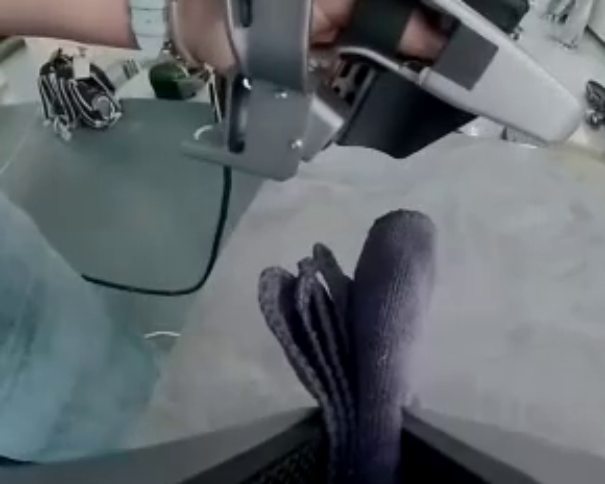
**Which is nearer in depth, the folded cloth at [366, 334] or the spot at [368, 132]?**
The nearer one is the folded cloth at [366, 334].

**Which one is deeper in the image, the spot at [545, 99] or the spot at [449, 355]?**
The spot at [449, 355] is further away.

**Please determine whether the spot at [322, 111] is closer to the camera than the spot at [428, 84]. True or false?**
False.

